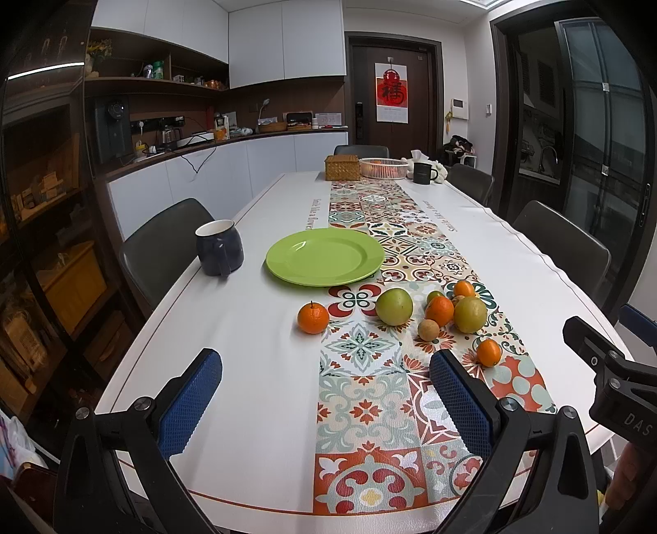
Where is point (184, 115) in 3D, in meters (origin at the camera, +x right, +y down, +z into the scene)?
(-1.153, -1.336, 1.495)

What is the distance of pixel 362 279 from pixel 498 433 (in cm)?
37.4

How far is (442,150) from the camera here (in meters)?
2.108

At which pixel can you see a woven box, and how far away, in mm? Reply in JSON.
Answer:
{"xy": [341, 166], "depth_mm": 1051}

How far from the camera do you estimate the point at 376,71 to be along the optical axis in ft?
6.128

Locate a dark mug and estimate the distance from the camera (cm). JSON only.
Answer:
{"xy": [219, 247], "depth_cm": 40.1}

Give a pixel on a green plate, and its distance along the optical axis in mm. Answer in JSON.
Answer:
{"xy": [324, 256], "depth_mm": 487}

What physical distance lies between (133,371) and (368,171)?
1184mm

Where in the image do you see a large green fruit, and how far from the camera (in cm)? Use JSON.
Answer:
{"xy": [393, 306], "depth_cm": 30.6}

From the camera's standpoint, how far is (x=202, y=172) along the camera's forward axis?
4.205 feet

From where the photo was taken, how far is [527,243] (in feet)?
1.748

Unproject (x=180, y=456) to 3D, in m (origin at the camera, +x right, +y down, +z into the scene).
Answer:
(-0.147, 0.179, 0.176)

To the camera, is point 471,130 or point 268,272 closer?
point 268,272

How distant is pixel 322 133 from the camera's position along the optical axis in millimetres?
1888

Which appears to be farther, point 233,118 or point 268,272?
point 233,118

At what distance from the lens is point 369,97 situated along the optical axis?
2039 millimetres

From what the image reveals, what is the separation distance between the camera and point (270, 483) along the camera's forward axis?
6.53 inches

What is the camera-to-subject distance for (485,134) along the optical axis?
1642 millimetres

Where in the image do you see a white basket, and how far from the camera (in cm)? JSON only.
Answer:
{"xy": [384, 167], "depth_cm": 106.5}

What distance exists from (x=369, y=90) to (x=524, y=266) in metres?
2.434

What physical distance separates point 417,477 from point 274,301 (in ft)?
1.011

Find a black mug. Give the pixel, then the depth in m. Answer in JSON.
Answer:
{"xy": [423, 173], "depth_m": 1.020}

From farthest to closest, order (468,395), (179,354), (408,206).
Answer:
1. (408,206)
2. (179,354)
3. (468,395)
